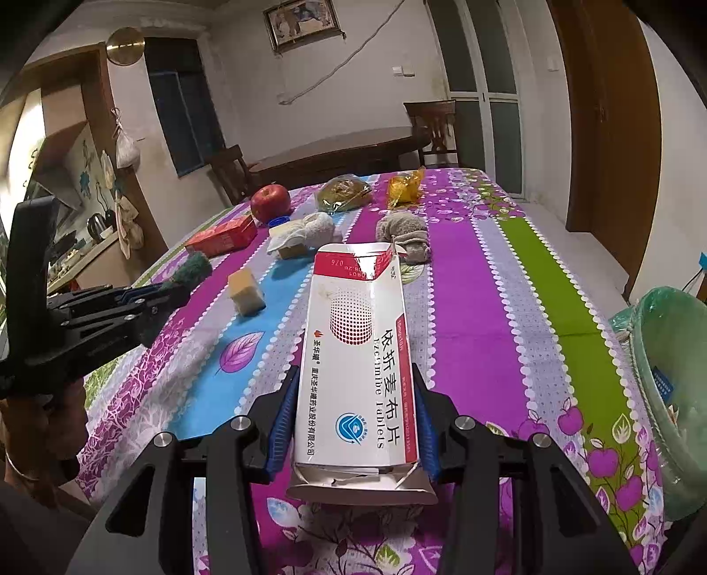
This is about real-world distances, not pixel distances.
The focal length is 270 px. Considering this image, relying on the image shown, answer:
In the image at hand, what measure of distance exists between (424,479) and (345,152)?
4.138ft

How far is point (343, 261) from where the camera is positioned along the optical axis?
152mm

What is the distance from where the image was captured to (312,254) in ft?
1.106

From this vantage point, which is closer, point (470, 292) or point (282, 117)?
point (470, 292)

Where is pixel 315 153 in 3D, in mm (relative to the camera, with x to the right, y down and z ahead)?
(-188, -743, 1207)

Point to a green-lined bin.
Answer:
(663, 354)

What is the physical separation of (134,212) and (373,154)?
1.398 metres

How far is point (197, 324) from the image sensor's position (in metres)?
0.270

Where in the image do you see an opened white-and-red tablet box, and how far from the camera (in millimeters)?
[358,332], 122 millimeters

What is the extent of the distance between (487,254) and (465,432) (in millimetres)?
235

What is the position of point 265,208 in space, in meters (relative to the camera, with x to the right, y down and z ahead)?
(-0.162, -0.172, 0.462)

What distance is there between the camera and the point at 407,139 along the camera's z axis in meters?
1.140

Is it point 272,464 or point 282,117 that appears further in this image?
point 282,117

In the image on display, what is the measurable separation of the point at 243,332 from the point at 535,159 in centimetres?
266.3

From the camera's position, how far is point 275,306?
0.265 m

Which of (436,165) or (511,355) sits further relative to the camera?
(436,165)

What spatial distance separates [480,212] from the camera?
1.125 feet

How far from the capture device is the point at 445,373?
0.164 m

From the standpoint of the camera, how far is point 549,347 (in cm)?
15.4
